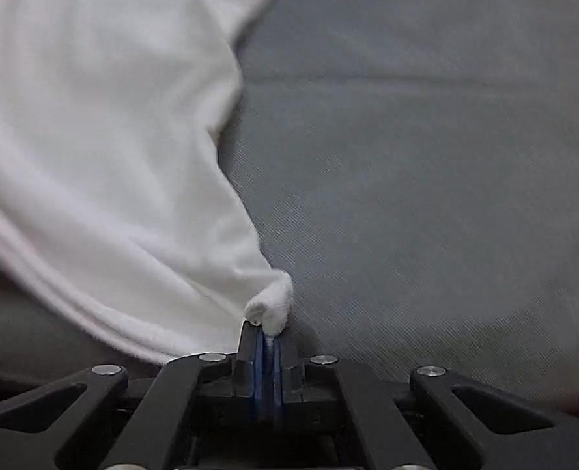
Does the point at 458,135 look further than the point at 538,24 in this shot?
No

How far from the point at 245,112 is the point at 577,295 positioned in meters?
0.21

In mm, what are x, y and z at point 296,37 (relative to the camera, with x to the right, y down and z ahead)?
(5, -129, 300)

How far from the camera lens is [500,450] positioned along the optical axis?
6.2cm

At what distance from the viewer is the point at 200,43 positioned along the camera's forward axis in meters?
0.29

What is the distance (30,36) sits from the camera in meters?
0.30

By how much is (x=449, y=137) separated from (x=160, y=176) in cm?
16.0

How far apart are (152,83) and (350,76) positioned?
0.394 feet

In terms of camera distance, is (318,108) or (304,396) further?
(318,108)

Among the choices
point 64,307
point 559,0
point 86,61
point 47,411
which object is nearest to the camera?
point 47,411

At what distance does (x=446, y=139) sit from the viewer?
0.863 feet

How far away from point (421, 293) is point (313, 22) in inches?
7.78

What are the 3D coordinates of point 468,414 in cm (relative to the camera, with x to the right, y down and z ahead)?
(3.0, 3.0, 7.5)

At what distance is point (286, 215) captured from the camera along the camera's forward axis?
0.783 feet

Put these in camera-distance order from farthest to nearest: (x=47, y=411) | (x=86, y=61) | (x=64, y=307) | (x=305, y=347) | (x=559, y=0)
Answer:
(x=559, y=0)
(x=86, y=61)
(x=305, y=347)
(x=64, y=307)
(x=47, y=411)

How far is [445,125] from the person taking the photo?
0.27 meters

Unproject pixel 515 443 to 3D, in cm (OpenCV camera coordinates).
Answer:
(3.4, 3.1, 6.3)

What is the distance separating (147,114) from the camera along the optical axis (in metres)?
0.26

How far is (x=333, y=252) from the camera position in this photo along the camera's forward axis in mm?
229

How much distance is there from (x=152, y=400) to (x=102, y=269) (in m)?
0.12

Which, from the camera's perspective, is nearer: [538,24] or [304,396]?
[304,396]

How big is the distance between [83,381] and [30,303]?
0.12 m

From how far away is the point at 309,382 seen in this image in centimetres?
10.2
